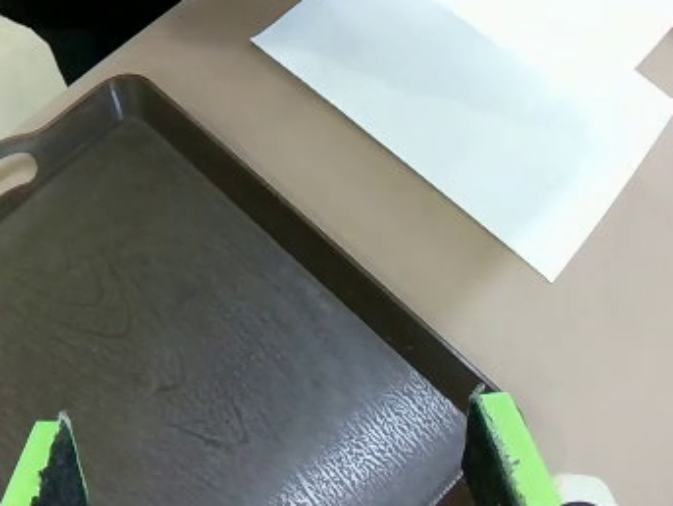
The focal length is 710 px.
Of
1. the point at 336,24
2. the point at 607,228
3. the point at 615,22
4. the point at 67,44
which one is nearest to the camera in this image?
the point at 615,22

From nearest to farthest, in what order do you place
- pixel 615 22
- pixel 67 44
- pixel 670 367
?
1. pixel 615 22
2. pixel 670 367
3. pixel 67 44

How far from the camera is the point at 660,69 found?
0.561m

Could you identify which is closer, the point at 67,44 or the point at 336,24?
the point at 336,24

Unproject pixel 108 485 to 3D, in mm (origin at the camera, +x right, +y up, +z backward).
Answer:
(-138, -148, -412)

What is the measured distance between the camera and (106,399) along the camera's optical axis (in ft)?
1.420

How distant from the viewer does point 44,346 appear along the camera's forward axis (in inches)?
17.47

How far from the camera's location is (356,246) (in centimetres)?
48.7

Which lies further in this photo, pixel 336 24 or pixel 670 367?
pixel 336 24

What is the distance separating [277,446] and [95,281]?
167 mm

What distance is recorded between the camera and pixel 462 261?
48.6cm

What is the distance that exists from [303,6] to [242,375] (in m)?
0.311

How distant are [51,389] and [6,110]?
1340 mm

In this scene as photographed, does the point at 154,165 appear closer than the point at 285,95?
Yes

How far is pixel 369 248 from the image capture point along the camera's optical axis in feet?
1.597

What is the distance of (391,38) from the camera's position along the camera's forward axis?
55.9cm

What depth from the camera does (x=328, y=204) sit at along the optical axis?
499 mm

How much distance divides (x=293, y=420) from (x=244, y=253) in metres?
0.117

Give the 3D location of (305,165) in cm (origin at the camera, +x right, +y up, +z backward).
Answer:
(-2.2, 6.3, -51.0)

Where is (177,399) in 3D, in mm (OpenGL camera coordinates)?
(-99, -94, -436)

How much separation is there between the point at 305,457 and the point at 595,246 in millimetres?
253

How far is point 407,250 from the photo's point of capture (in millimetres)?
487

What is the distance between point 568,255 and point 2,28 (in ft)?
5.462
